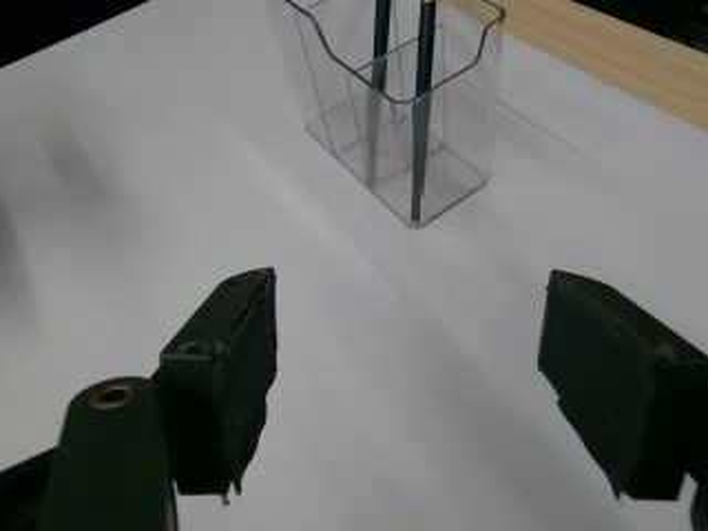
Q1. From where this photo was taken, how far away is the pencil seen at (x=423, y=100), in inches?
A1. The camera is 8.1 inches from the pencil seen at (x=423, y=100).

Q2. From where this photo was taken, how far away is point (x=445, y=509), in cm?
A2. Around 19.1 centimeters.

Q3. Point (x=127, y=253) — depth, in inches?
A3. I'd estimate 11.9 inches.

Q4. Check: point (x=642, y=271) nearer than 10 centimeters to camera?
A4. No.

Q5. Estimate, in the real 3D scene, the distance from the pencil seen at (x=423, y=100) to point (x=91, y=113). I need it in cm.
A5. I get 31.3 centimeters.

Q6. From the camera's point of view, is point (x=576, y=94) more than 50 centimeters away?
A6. No.

